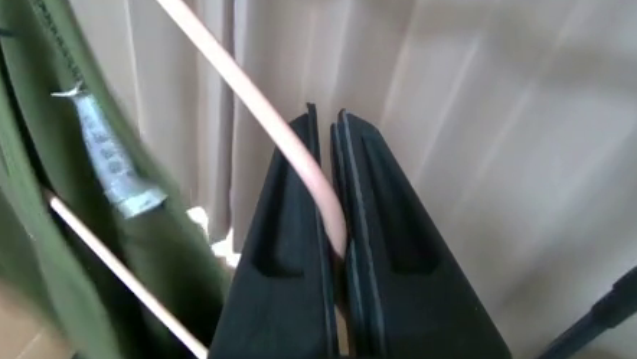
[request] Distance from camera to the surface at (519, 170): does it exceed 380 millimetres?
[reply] yes
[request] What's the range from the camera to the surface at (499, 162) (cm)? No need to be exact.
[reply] That's 73 centimetres.
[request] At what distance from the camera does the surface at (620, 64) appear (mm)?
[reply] 563 millimetres or so.
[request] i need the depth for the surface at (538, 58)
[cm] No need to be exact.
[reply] 58 centimetres.
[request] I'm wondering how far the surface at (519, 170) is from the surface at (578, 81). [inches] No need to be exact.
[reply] It comes to 7 inches.
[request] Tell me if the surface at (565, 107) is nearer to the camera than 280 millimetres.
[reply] no
